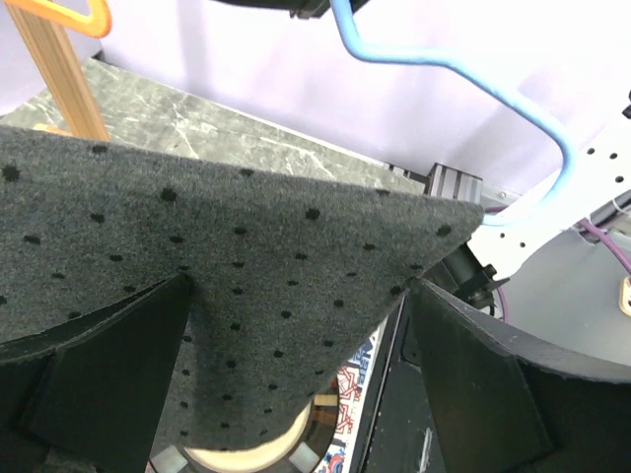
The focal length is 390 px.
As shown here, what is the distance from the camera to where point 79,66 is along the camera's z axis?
1.444 feet

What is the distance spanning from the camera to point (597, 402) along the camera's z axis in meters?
0.050

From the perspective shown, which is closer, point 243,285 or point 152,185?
point 152,185

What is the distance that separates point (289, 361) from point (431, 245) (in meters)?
0.086

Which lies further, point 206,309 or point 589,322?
point 589,322

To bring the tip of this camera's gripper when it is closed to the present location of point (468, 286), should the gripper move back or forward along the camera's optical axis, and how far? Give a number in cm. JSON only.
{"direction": "forward", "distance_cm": 29.3}

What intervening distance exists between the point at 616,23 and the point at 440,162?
0.309 metres

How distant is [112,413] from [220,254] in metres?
0.056

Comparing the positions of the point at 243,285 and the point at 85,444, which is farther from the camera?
the point at 243,285

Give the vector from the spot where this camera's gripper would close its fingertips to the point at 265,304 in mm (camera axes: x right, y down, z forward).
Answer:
(-13, 7, 0)

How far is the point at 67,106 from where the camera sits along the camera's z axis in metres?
0.468

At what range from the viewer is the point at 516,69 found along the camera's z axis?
553 mm

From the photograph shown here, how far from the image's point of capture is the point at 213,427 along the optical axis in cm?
20.3

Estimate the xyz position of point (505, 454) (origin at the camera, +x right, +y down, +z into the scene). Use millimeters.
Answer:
(38, 43, 75)

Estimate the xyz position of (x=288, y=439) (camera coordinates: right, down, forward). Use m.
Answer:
(-0.029, 0.225, 0.430)

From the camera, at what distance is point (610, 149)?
0.342 metres

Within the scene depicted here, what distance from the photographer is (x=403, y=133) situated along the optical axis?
0.696 m

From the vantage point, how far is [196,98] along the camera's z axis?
73.9 centimetres

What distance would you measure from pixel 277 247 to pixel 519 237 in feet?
1.181

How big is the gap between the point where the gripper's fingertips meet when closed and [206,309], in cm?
3.8

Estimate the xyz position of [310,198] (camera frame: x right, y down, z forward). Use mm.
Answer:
(-1, -12, 116)

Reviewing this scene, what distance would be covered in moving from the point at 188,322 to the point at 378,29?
0.556 m

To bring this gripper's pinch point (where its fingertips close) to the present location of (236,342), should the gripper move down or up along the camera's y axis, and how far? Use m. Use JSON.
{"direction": "down", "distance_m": 0.026}

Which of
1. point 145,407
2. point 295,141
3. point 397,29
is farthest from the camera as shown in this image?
point 295,141

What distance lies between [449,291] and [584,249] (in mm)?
374

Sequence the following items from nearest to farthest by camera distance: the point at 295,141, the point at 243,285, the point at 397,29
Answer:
the point at 243,285 → the point at 397,29 → the point at 295,141

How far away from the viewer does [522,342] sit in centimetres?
8.4
